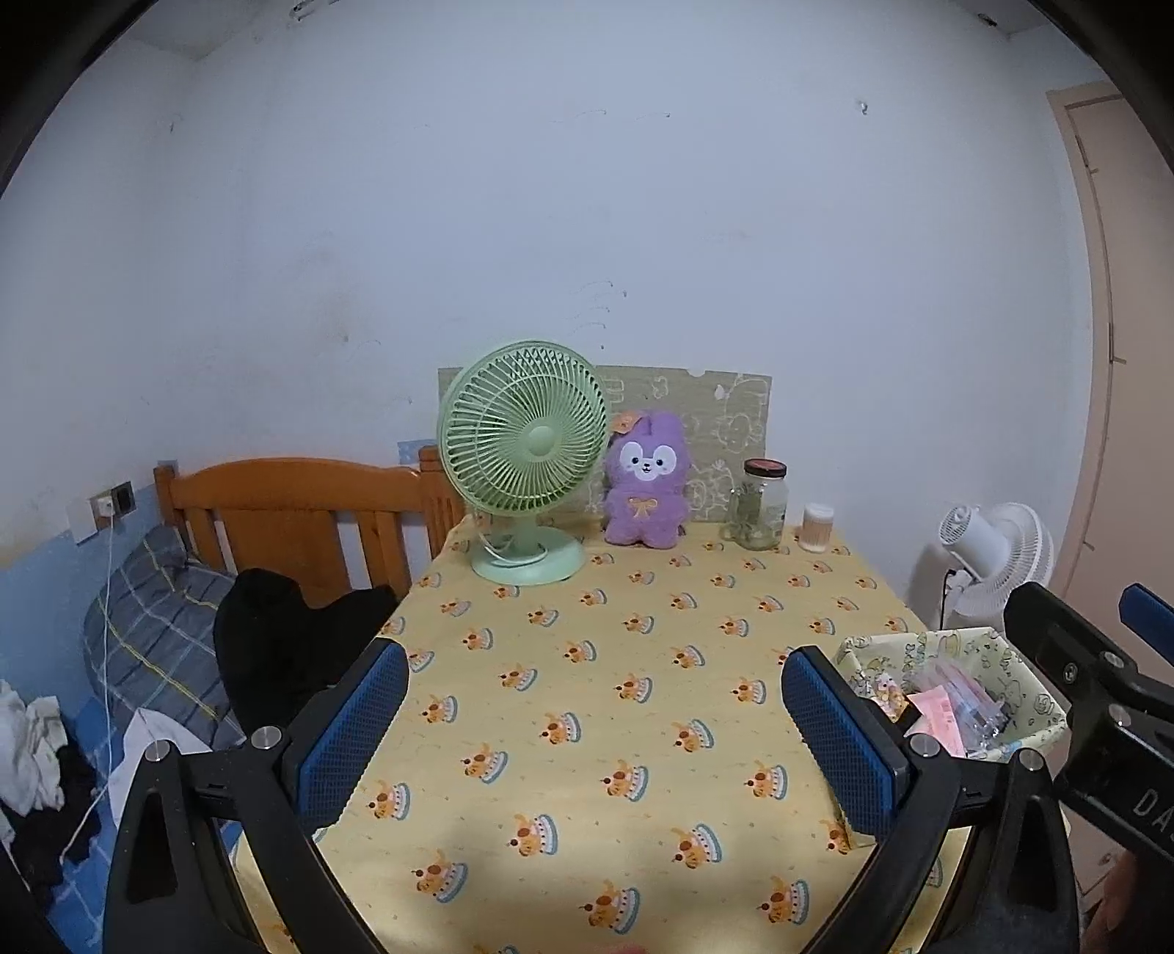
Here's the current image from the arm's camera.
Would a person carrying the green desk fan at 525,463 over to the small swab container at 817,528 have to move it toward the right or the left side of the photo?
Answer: right
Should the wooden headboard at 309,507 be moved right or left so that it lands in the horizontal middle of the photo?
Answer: right
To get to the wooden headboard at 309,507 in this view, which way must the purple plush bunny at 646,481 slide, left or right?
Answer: left
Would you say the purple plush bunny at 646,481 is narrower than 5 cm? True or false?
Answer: False
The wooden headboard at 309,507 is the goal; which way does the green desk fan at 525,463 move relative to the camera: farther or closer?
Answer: farther
